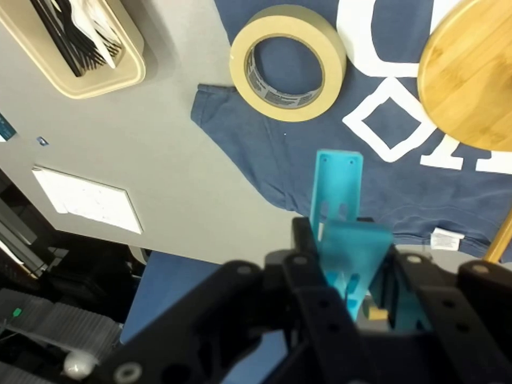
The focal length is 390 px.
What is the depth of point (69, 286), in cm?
219.3
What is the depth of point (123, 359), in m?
0.085
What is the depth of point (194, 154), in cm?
57.4
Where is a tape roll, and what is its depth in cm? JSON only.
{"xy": [284, 24], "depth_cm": 34.6}
